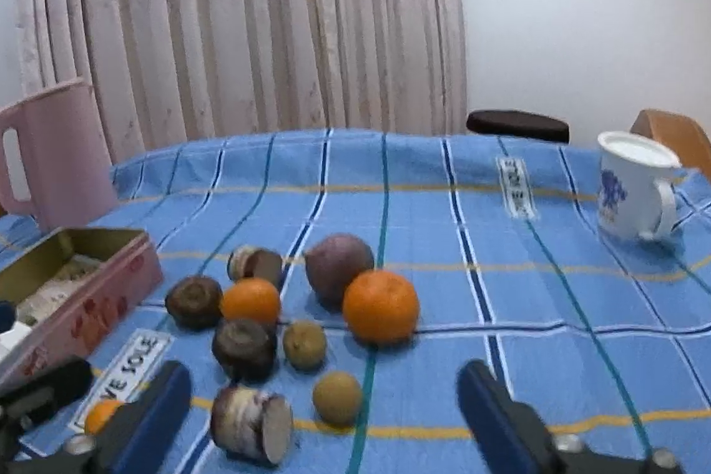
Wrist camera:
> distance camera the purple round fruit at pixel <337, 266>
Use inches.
Roughly 9.8 in from the viewpoint.
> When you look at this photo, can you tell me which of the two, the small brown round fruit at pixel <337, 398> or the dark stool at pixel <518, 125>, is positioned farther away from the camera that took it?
That would be the dark stool.
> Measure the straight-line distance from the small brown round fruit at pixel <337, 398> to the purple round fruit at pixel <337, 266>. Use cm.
About 9.5 cm apart.
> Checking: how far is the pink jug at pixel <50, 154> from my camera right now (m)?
About 0.425 m from the camera.
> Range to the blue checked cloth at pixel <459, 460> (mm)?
The camera is 152 mm from the blue checked cloth at pixel <459, 460>.
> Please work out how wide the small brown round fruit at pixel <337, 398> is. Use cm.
2.5 cm, roughly.
